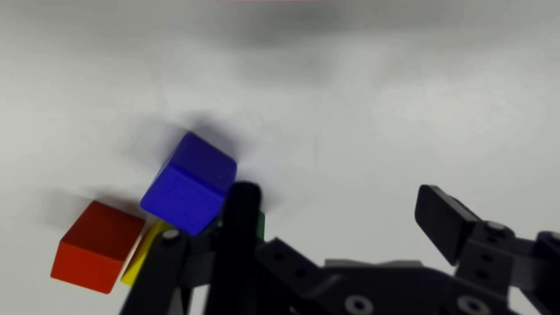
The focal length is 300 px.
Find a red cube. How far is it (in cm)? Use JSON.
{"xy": [96, 247], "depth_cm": 24.4}
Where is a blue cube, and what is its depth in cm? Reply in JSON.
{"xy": [187, 188], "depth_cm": 20.6}
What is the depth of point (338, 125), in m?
0.240
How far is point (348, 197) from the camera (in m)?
0.277
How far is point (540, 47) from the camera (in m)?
0.211
